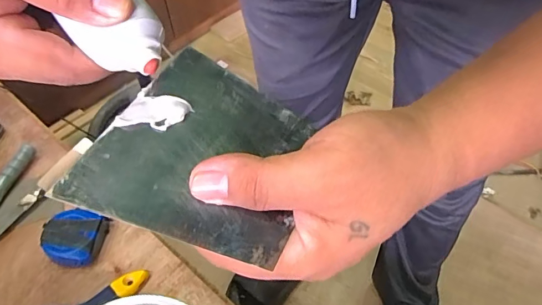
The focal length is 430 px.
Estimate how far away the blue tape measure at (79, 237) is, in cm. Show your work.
Edges: (40, 237), (106, 237)
Physical span ≈ 9.2 cm
Span in pixels = 106 − 40 = 66 px
Depth = focal length × physical span ÷ span in pixels = 430 × 9.2 ÷ 66 = 59.9 cm
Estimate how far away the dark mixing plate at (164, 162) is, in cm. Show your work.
Edges: (75, 163), (290, 235)
Physical span ≈ 11.1 cm
Span in pixels = √((290 − 75)² + (235 − 163)²) = 227 px
Depth = focal length × physical span ÷ span in pixels = 430 × 11.1 ÷ 227 = 21.0 cm
